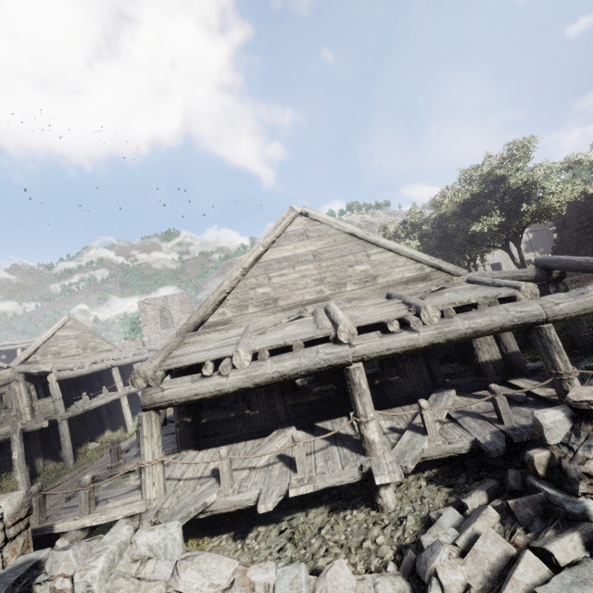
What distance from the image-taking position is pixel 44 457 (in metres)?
16.6

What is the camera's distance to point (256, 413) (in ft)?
26.9

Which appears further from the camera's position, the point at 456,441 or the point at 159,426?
the point at 159,426

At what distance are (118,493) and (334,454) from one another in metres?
5.19

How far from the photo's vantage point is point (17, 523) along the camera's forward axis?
4.37 meters

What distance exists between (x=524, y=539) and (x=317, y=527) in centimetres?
371

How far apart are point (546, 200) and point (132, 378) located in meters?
19.9

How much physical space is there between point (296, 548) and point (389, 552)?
1.89 m

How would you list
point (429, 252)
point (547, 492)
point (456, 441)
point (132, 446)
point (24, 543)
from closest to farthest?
point (547, 492) → point (24, 543) → point (456, 441) → point (132, 446) → point (429, 252)

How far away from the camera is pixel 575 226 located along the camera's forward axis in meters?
19.6

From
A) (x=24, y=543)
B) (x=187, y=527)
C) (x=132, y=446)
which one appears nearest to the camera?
(x=24, y=543)

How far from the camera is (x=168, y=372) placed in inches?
264

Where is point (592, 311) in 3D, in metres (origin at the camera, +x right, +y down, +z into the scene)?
(6.17, 0.32, 6.18)

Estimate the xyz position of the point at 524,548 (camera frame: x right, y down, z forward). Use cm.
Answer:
(284, 312, 368)

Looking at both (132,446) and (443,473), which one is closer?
(443,473)

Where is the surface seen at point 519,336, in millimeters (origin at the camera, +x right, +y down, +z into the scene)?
(8038, 1454, 10695)

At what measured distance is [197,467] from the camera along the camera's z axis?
7117mm

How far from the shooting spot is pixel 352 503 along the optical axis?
6.32 m

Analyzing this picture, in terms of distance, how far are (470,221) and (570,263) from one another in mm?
11127

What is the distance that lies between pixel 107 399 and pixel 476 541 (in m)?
20.6

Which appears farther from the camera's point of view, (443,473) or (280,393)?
(280,393)

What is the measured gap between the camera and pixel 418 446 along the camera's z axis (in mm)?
5754

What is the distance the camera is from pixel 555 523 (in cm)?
375
